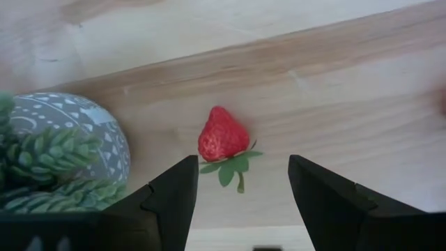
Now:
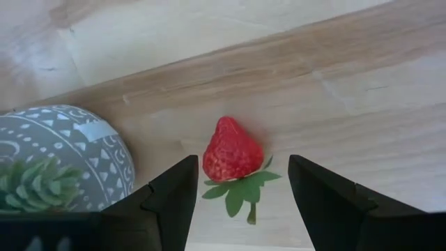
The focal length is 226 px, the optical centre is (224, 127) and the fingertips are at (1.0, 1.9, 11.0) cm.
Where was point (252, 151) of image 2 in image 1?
[241, 134]
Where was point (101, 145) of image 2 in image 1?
[104, 128]
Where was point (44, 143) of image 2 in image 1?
[56, 122]
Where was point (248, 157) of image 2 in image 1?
[237, 139]
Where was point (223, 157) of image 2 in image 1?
[217, 137]
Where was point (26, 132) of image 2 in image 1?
[40, 111]
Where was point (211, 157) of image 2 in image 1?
[207, 137]
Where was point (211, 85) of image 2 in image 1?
[204, 80]
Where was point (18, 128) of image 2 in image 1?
[31, 107]
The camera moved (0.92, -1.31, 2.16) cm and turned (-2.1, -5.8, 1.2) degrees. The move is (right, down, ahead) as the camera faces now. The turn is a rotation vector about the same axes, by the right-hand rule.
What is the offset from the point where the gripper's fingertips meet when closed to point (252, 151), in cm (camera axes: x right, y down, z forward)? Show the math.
Same point in image 1: (241, 134)
Lens distortion: small
With the camera's turn undone = (241, 134) rotated by (2.1, 5.8, -1.2) degrees = (264, 125)
Disparity in y = 125 − 151 = -26 px
Pixels from centre = 125 − 127 = -2 px
Depth = (focal length × move down − pixels from centre × move ahead) / disparity = (226 × (-1.31) − (-2) × 2.16) / (-26) = (-296.06 − (-4.32)) / (-26) = -291.74 / (-26) = 11.2 cm
Right of the camera = (x − centre x) × depth / focal length = (252 − 224) × 11.2 / 226 = 1.4 cm
Down from the camera = (y − centre y) × depth / focal length = (151 − 127) × 11.2 / 226 = 1.2 cm
From the fingertips = (right, down, depth) − fingertips = (1.4, 1.2, 11.2) − (1.0, 1.9, 11.0) = (0.4, -0.7, 0.2) cm
Between the fingers? yes
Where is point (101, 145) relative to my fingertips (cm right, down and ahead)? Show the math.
Same point in image 1: (104, 128)
Lens distortion: small
With the camera's turn undone = (104, 128) rotated by (2.1, 5.8, -1.2) degrees = (132, 122)
Disparity in x = 132 − 101 = 31 px
Pixels from centre = 132 − 224 = -92 px
Depth = (focal length × move right − pixels from centre × move ahead) / disparity = (226 × 0.92 − (-92) × 2.16) / 31 = (207.92 − (-198.72)) / 31 = 406.64 / 31 = 13.1 cm
Right of the camera = (x − centre x) × depth / focal length = (101 − 224) × 13.1 / 226 = -7.1 cm
Down from the camera = (y − centre y) × depth / focal length = (145 − 127) × 13.1 / 226 = 1.0 cm
From the fingertips = (right, down, depth) − fingertips = (-7.1, 1.0, 13.1) − (1.0, 1.9, 11.0) = (-8.1, -0.9, 2.1) cm
Between the fingers? no
